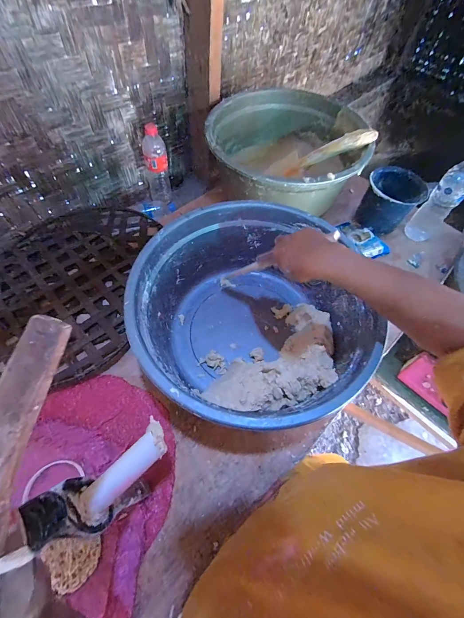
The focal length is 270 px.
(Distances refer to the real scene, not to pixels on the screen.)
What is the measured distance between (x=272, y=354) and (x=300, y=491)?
28.3 cm

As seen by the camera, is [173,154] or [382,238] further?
[173,154]

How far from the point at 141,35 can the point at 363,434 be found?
1734mm

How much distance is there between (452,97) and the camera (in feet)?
4.938

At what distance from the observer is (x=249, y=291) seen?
25.78 inches

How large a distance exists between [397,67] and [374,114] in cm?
24.0

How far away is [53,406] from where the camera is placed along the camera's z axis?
50.1 centimetres

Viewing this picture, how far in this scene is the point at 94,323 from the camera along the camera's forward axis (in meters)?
0.584

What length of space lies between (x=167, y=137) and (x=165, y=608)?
1.072 m

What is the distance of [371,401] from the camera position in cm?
148.3

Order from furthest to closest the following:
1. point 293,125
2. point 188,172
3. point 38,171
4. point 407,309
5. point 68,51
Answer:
point 188,172 → point 293,125 → point 38,171 → point 68,51 → point 407,309

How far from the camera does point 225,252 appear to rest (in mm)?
632

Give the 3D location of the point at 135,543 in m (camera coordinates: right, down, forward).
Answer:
(-0.148, 0.359, 0.413)

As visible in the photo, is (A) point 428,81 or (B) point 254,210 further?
(A) point 428,81

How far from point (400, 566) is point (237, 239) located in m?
0.547

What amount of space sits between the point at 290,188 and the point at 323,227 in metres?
0.156

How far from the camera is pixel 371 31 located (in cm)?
123.7

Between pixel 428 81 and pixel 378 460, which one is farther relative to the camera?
pixel 428 81

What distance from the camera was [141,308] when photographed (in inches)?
17.79

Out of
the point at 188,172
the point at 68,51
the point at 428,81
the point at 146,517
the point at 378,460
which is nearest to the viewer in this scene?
the point at 146,517

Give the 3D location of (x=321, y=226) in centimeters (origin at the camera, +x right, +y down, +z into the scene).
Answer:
(17.5, -16.2, 52.8)

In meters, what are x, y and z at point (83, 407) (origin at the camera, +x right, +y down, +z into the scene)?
(-0.280, 0.185, 0.510)

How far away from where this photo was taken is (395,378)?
85.5cm
